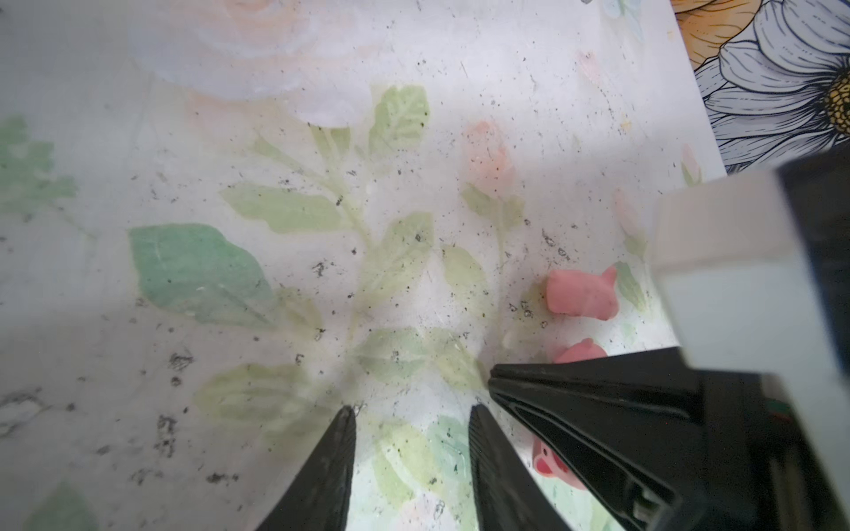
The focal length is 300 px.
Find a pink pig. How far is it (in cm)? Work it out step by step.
Pixel: (580, 294)
Edge pixels: (546, 296), (614, 292)
Span in the image = sqrt((614 - 546)**2 + (296 - 292)**2) = 68 px
True span ~ 4.0 cm
Depth = focal length * true span / span in the image = 300 * 4.0 / 68 = 17.6 cm
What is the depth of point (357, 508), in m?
0.121
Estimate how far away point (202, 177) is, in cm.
11.4
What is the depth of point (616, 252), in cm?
24.7
